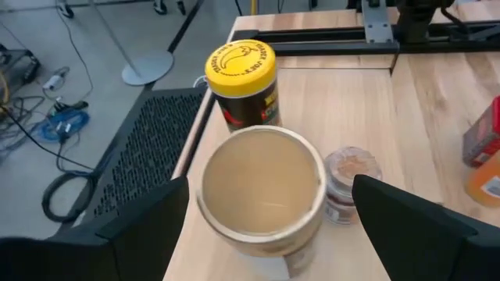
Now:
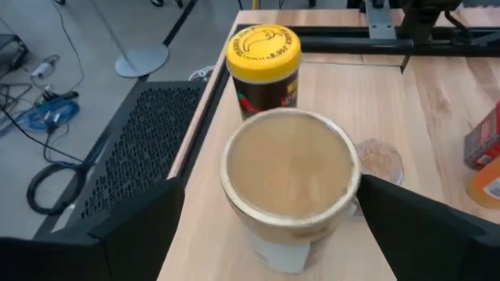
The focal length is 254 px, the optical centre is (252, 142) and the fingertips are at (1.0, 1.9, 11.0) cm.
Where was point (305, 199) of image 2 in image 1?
[273, 217]
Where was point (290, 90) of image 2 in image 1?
[268, 102]
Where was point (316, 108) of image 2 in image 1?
[306, 114]
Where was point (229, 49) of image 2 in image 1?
[208, 66]
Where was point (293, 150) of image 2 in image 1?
[265, 168]
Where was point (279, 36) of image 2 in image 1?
[254, 51]
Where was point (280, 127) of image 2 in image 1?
[252, 146]
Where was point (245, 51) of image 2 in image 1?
[222, 68]
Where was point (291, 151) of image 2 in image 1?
[263, 169]
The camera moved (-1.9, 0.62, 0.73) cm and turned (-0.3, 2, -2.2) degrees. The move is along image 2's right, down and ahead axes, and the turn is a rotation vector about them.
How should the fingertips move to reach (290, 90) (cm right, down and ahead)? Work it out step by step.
Same point in image 1: (268, 102)
Lens distortion: small
With the camera's turn undone = (268, 102) rotated by (0.3, -2, 2.2) degrees = (261, 101)
Parallax in x = 261 - 290 = -29 px
Pixels from centre = 261 - 252 = 9 px
Depth = (focal length * move right - pixels from centre * move ahead) / parallax = (254 * (-1.9) - 9 * 0.73) / (-29) = (-482.6 - 6.57) / (-29) = -489.17 / (-29) = 16.9 cm
Right of the camera = (x - centre x) * depth / focal length = (290 - 252) * 16.9 / 254 = 2.5 cm
Down from the camera = (y - centre y) * depth / focal length = (90 - 142) * 16.9 / 254 = -3.5 cm
Offset = (right, down, depth) - fingertips = (2.5, -3.5, 16.9) - (1.0, 1.9, 11.0) = (1.5, -5.4, 5.9) cm
Would closing now pinch that exact spot? no
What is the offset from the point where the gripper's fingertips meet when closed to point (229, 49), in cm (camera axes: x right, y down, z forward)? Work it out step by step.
Same point in image 1: (208, 66)
Lens distortion: small
With the camera's turn undone = (208, 66) rotated by (0.3, -2, 2.2) degrees = (202, 62)
Parallax in x = 202 - 229 = -27 px
Pixels from centre = 202 - 252 = -50 px
Depth = (focal length * move right - pixels from centre * move ahead) / parallax = (254 * (-1.9) - (-50) * 0.73) / (-27) = (-482.6 - (-36.5)) / (-27) = -446.1 / (-27) = 16.5 cm
Right of the camera = (x - centre x) * depth / focal length = (229 - 252) * 16.5 / 254 = -1.5 cm
Down from the camera = (y - centre y) * depth / focal length = (49 - 142) * 16.5 / 254 = -6.0 cm
Offset = (right, down, depth) - fingertips = (-1.5, -6.0, 16.5) - (1.0, 1.9, 11.0) = (-2.5, -7.9, 5.5) cm
Would closing now pinch that exact spot? no
